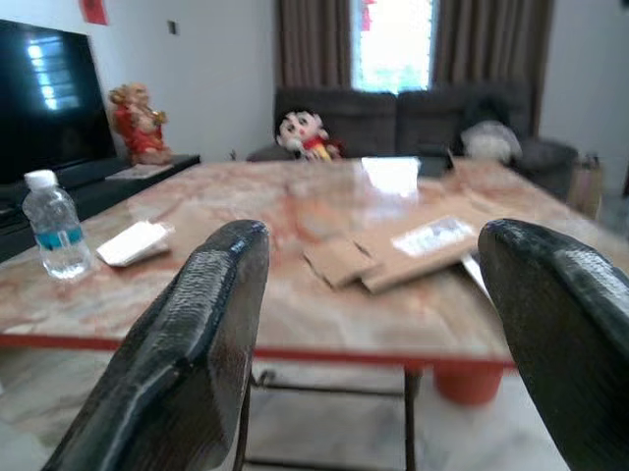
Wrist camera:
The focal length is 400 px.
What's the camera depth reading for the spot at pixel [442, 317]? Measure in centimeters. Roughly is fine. The photo places the spot at pixel [442, 317] at a depth of 39 centimeters.
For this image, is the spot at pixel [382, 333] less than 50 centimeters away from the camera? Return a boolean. True
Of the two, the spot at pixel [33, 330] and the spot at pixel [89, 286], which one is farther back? Between the spot at pixel [33, 330] and the spot at pixel [89, 286], the greater distance from the camera belongs to the spot at pixel [89, 286].
